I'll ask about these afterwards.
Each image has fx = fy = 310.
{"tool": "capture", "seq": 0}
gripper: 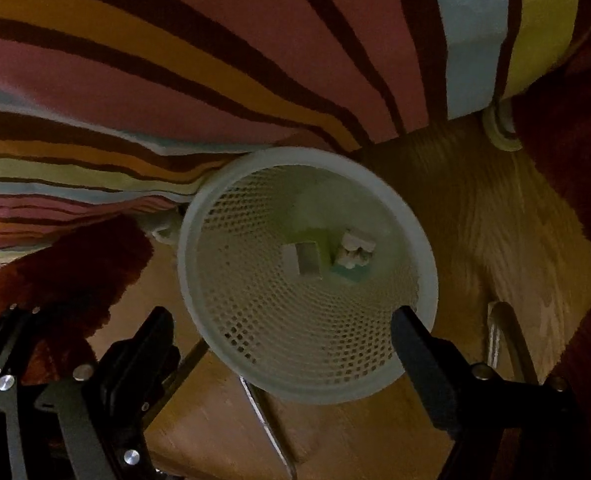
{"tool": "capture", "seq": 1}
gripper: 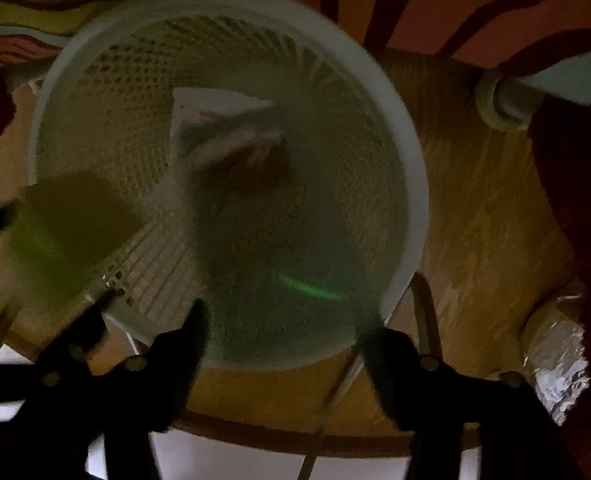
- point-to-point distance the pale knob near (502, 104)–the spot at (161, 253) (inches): 15.4
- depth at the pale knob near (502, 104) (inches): 10.3
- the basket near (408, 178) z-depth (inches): 4.9
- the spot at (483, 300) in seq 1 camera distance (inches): 18.0
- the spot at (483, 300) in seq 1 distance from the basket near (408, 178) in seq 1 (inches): 18.0
